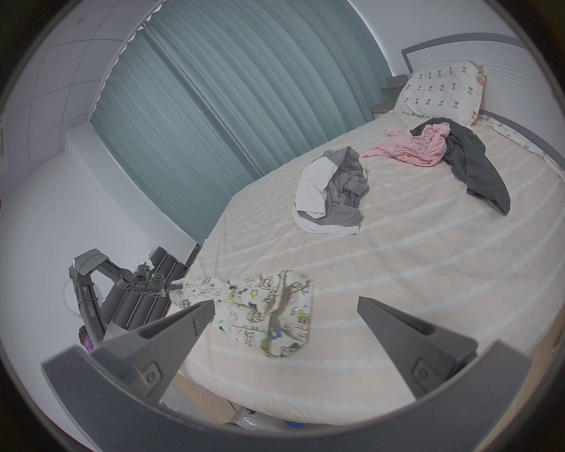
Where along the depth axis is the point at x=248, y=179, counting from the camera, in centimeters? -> Somewhere near 165.9 cm.
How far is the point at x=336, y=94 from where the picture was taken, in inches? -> Depth: 41.9 in.
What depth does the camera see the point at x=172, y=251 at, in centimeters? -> Estimated at 198.0 cm.
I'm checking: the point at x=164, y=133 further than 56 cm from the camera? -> yep
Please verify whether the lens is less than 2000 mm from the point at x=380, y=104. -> yep
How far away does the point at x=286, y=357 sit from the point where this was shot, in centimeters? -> Depth: 25.6 cm.
